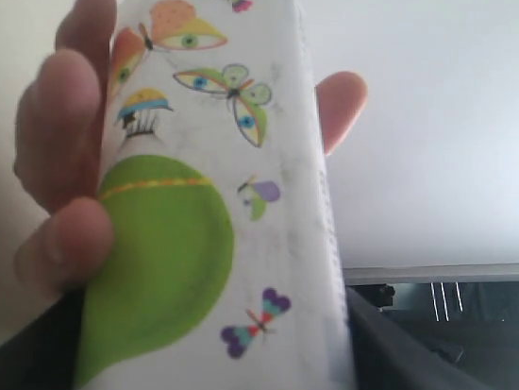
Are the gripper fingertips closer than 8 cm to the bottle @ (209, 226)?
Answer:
Yes.
